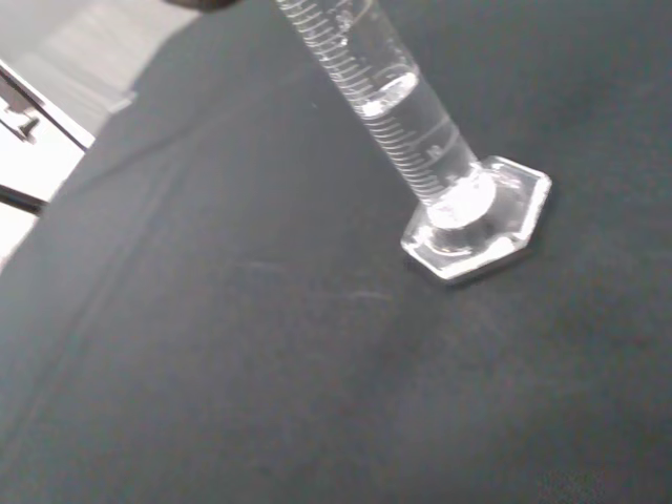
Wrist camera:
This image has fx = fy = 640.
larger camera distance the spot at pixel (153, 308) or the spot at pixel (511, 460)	The spot at pixel (153, 308)
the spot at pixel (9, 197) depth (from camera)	27 in
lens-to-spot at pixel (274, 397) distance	10 in
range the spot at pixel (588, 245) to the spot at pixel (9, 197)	26 in
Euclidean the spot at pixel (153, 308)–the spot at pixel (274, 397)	6 in
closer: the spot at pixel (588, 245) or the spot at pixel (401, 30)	The spot at pixel (588, 245)
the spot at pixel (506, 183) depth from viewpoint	10 in
